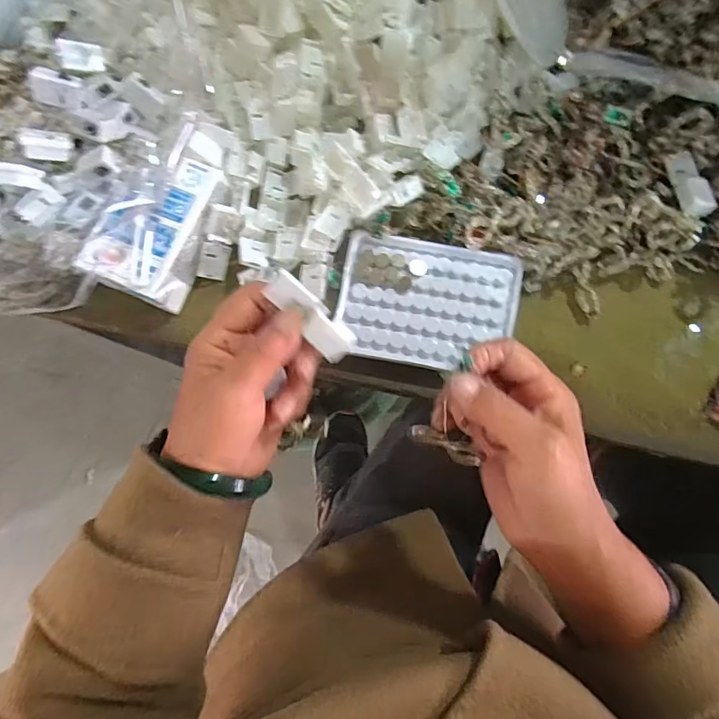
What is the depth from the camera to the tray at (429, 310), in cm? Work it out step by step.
Edge pixels: (339, 290), (517, 320)
Physical size across the line of sight ≈ 13.3 cm
Size in the image = √((517 − 339)² + (320 − 290)²) = 181 px
Focal length ≈ 480 px
Distance from the camera = focal length × physical size ÷ size in the image = 480 × 13.3 ÷ 181 = 35.3 cm
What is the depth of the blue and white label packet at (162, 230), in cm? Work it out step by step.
Edge pixels: (203, 121), (128, 293)
Physical size across the line of sight ≈ 13.7 cm
Size in the image = √((203 − 128)² + (293 − 121)²) = 188 px
Distance from the camera = focal length × physical size ÷ size in the image = 480 × 13.7 ÷ 188 = 35.0 cm
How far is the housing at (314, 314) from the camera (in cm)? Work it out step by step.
Edge pixels: (269, 277), (347, 354)
Physical size across the line of sight ≈ 6.0 cm
Size in the image = √((347 − 269)² + (354 − 277)²) = 110 px
Distance from the camera = focal length × physical size ÷ size in the image = 480 × 6.0 ÷ 110 = 26.2 cm
